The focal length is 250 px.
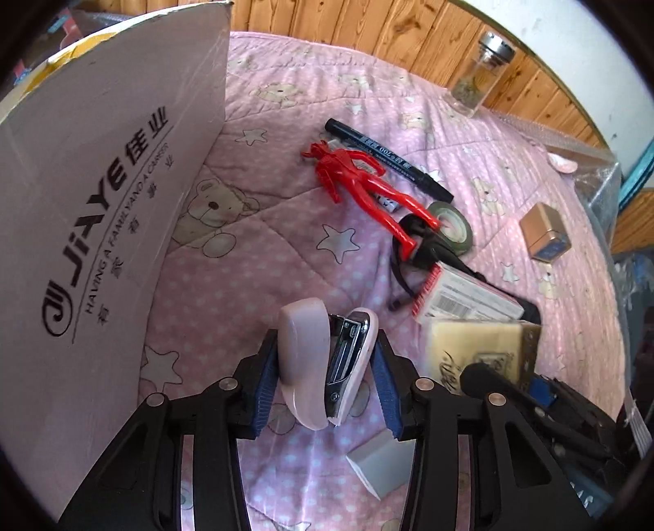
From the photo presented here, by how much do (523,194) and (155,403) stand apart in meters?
0.446

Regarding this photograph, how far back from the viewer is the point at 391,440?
116 millimetres

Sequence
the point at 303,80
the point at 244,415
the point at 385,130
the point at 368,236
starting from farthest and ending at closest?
1. the point at 303,80
2. the point at 385,130
3. the point at 368,236
4. the point at 244,415

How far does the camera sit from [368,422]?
0.392ft

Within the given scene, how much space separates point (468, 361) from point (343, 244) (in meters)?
0.106

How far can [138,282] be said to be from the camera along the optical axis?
0.332ft

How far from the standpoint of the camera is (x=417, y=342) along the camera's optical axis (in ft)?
0.478

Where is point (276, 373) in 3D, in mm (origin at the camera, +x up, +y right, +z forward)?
(-45, -21, 103)

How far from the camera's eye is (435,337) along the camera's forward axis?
137mm

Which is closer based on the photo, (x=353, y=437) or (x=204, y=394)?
(x=204, y=394)

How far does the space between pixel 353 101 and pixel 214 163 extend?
19.2 cm

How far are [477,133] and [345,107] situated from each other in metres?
0.249

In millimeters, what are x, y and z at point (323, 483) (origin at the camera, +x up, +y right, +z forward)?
(-113, 0, 99)

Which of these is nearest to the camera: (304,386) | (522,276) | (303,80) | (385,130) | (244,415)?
(244,415)

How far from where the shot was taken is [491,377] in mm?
93

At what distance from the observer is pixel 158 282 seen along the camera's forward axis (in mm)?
125

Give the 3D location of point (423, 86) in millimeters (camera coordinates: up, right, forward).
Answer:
(346, 186, 353)

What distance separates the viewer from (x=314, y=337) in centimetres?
9.8

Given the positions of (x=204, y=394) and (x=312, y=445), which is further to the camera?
(x=312, y=445)

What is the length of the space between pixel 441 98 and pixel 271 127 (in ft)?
1.216

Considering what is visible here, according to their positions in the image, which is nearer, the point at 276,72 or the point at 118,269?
the point at 118,269

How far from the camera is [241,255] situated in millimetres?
144

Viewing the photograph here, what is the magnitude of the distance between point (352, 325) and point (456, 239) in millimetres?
138
